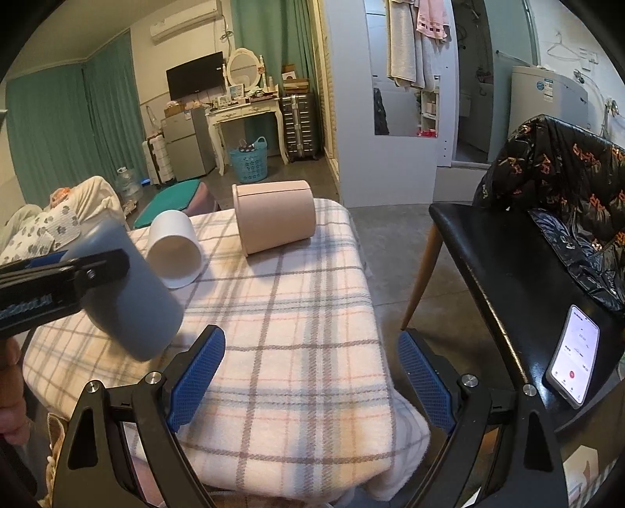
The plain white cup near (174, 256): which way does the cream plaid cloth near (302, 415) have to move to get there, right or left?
Left

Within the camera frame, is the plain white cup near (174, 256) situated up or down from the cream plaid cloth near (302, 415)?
Up

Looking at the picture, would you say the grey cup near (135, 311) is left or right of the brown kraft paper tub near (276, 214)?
Left

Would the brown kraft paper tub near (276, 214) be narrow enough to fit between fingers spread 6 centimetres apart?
Nope

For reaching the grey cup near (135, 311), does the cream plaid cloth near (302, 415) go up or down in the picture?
Up

